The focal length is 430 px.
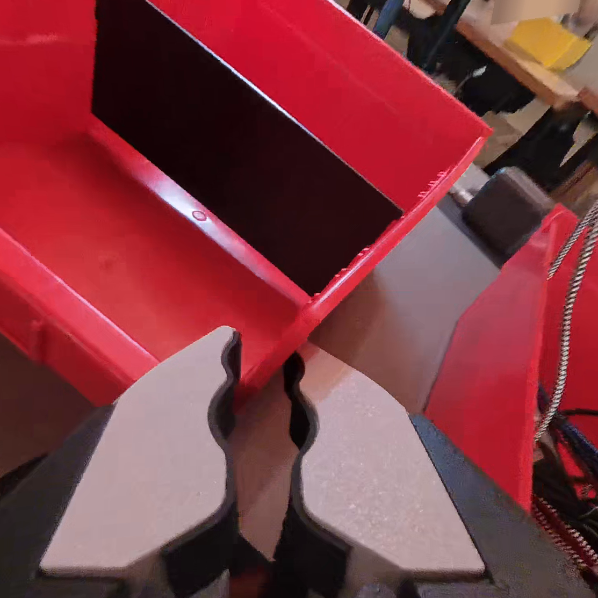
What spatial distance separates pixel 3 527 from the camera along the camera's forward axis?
0.060m

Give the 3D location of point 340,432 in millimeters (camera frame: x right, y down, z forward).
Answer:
(8, 28, 86)

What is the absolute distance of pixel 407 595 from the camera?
58 mm

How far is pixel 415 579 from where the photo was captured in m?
0.059

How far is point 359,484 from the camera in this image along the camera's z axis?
0.242 ft

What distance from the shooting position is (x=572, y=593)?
5.9 cm

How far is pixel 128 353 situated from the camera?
121 mm

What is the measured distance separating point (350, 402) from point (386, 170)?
0.924 feet

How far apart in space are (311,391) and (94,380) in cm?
7.1

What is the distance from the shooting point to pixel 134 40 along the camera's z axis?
0.788ft

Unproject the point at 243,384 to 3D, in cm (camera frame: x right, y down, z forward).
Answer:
(-1.6, 2.6, 11.9)

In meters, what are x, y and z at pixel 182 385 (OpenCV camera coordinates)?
(-0.028, 0.021, 0.097)

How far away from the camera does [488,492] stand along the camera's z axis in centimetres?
7.5

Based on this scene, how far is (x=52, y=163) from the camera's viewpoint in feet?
0.826
